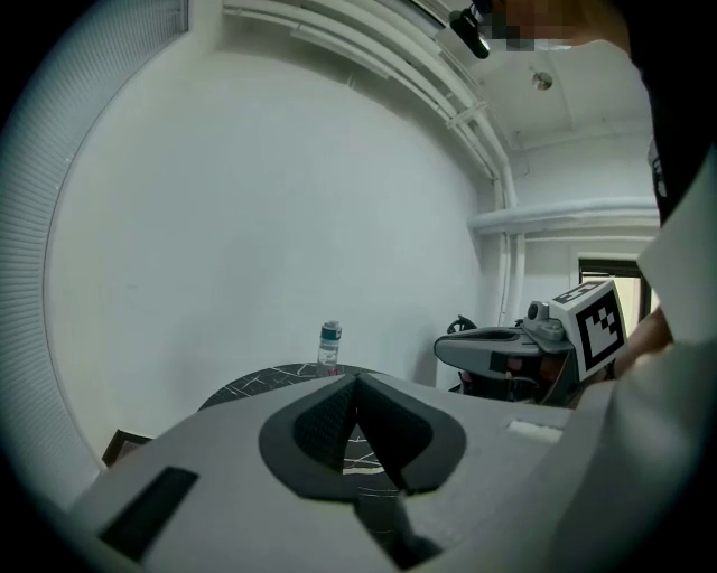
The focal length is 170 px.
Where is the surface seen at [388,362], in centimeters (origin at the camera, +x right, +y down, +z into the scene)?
(22.0, 53.1, 115.2)

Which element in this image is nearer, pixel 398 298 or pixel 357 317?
pixel 357 317

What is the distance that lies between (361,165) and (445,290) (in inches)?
48.09

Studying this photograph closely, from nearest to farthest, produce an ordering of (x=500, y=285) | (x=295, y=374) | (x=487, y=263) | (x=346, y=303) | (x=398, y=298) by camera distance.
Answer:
(x=295, y=374), (x=346, y=303), (x=398, y=298), (x=500, y=285), (x=487, y=263)

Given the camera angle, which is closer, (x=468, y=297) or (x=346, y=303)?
(x=346, y=303)

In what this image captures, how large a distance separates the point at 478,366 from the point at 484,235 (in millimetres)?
2312

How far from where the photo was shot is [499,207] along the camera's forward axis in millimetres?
1479

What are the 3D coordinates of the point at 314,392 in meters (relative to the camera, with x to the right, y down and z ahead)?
(-0.022, 0.053, 0.077)

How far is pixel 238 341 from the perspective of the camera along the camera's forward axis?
64.7cm

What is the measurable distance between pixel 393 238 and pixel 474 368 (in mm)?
1055

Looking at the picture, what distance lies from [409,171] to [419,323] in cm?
121.2

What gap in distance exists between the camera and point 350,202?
90.8cm

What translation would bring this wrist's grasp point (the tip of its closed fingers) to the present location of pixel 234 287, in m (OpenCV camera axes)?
(-0.541, -0.060, 0.530)

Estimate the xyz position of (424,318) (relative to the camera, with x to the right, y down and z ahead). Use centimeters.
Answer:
(54.1, 24.4, 131.4)

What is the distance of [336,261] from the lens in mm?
899

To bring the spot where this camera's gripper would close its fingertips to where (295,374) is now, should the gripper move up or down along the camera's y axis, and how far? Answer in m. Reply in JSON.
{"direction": "down", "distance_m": 0.298}

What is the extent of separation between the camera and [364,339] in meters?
1.033

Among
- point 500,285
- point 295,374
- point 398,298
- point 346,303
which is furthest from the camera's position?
point 500,285

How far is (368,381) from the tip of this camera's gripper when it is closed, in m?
0.014

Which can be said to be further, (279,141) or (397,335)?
(397,335)

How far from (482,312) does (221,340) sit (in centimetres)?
237.6

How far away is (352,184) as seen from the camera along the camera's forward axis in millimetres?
904

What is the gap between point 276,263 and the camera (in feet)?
2.411

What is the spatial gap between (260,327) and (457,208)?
195.5 centimetres

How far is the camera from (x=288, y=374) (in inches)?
24.13

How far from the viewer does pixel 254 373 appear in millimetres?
558

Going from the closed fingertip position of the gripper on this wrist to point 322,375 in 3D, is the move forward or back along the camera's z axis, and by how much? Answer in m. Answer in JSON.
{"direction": "forward", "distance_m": 0.433}
